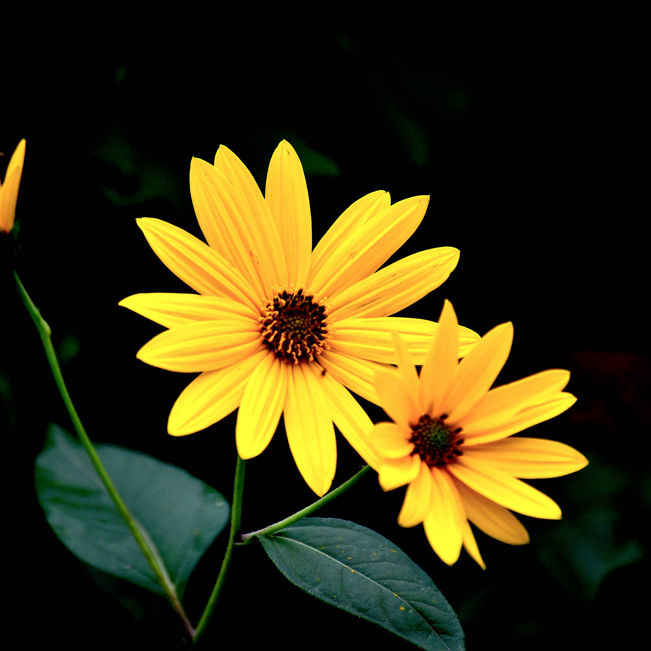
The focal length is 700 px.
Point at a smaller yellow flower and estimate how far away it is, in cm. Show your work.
Location: (469, 441)
Opposite edges: (444, 302), (483, 567)
Size in pixels = √((483 - 444)² + (567 - 302)²) = 268 px
Physical size ≈ 4.9 cm
Depth = focal length · physical size / size in pixels = 700 · 4.9 / 268 = 12.8 cm
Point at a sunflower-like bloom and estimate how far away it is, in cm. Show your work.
Location: (288, 308)
Opposite edges: (232, 152), (320, 494)
Size in pixels = √((320 - 232)² + (494 - 152)²) = 353 px
Physical size ≈ 7.2 cm
Depth = focal length · physical size / size in pixels = 700 · 7.2 / 353 = 14.3 cm
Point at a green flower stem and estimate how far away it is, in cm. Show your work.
Location: (96, 462)
Opposite edges: (13, 274), (190, 633)
Size in pixels = √((190 - 13)² + (633 - 274)²) = 400 px
Physical size ≈ 9.2 cm
Depth = focal length · physical size / size in pixels = 700 · 9.2 / 400 = 16.1 cm
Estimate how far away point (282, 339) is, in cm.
14.5
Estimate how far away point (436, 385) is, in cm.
12.9
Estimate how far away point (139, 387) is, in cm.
23.0
